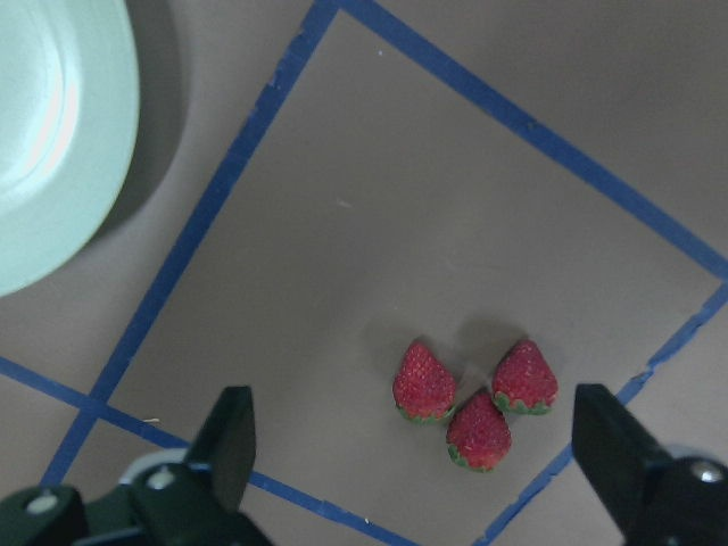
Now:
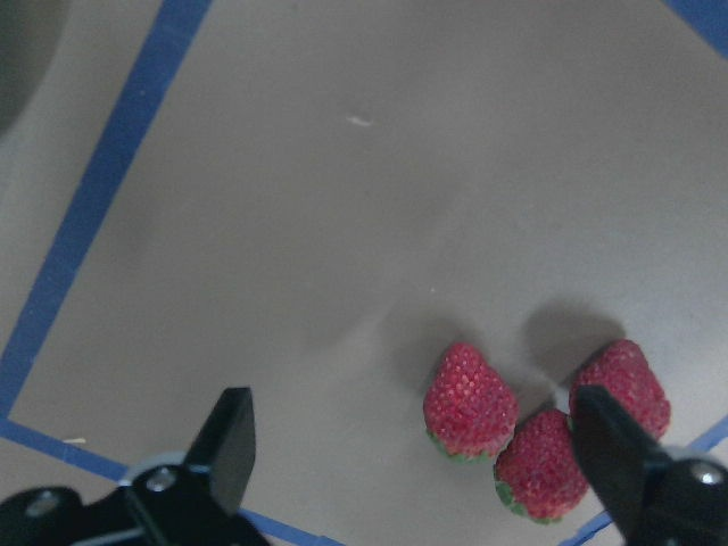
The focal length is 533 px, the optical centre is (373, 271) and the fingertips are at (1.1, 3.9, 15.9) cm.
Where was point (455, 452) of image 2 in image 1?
[413, 415]
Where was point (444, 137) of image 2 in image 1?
[397, 212]
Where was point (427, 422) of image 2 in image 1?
[394, 396]
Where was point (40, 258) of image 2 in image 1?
[145, 289]
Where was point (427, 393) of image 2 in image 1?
[395, 377]
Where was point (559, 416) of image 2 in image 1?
[487, 396]
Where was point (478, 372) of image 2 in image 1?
[427, 361]
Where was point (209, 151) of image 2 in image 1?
[255, 222]
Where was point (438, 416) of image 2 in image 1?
[401, 390]
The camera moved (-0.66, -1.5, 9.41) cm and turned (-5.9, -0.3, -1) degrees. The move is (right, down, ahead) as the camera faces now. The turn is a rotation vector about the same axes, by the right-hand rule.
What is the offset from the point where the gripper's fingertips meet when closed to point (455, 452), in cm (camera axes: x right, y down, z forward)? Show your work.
Match in image 1: (413, 415)
Lens distortion: small
Corrected for the turn = (413, 415) rotated by (5.9, 0.3, 1) degrees = (413, 358)
Shift in y = 358 - 452 = -94 px
Pixels from centre = 358 - 271 = 87 px
Depth = (focal length × move down - pixels from centre × move ahead) / shift = (533 × (-1.5) - 87 × 9.41) / (-94) = (-799.5 - 818.67) / (-94) = -1618.17 / (-94) = 17.2 cm
Right of the camera = (x - centre x) × depth / focal length = (455 - 373) × 17.2 / 533 = 2.6 cm
Down from the camera = (y - centre y) × depth / focal length = (452 - 271) × 17.2 / 533 = 5.8 cm
Offset = (right, down, depth) - fingertips = (2.6, 5.8, 17.2) - (1.1, 3.9, 15.9) = (1.5, 1.9, 1.3) cm
Between the fingers? no
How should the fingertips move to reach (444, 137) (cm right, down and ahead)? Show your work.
Match in image 1: (397, 212)
Lens distortion: small
Corrected for the turn = (397, 212) rotated by (5.9, 0.3, 1) degrees = (402, 156)
Shift in x = 402 - 444 = -42 px
Pixels from centre = 402 - 373 = 29 px
Depth = (focal length × move right - pixels from centre × move ahead) / shift = (533 × (-0.66) - 29 × 9.41) / (-42) = (-351.78 - 272.89) / (-42) = -624.67 / (-42) = 14.9 cm
Right of the camera = (x - centre x) × depth / focal length = (444 - 373) × 14.9 / 533 = 2.0 cm
Down from the camera = (y - centre y) × depth / focal length = (137 - 271) × 14.9 / 533 = -3.7 cm
Offset = (right, down, depth) - fingertips = (2.0, -3.7, 14.9) - (1.1, 3.9, 15.9) = (0.9, -7.6, -1.0) cm
Between the fingers? no
